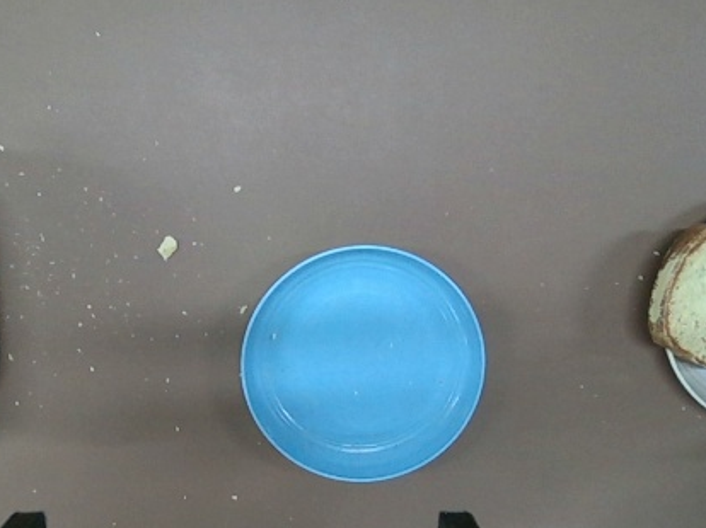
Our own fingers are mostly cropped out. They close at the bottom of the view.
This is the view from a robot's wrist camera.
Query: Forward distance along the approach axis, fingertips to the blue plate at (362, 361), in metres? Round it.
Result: 0.39 m more.
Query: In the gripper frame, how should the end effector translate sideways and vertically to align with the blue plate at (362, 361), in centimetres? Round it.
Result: The alignment correction needed for the blue plate at (362, 361) in the gripper frame is 7 cm to the right and 4 cm down.
